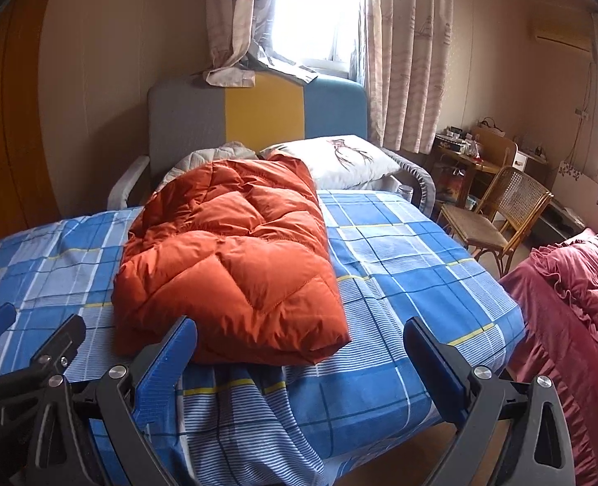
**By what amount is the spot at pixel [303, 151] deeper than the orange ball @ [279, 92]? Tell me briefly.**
I don't see an orange ball.

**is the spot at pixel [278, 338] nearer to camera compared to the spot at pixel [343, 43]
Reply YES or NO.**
YES

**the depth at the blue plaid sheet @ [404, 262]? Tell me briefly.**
From where the picture was taken, the blue plaid sheet @ [404, 262] is about 17.3 inches away.

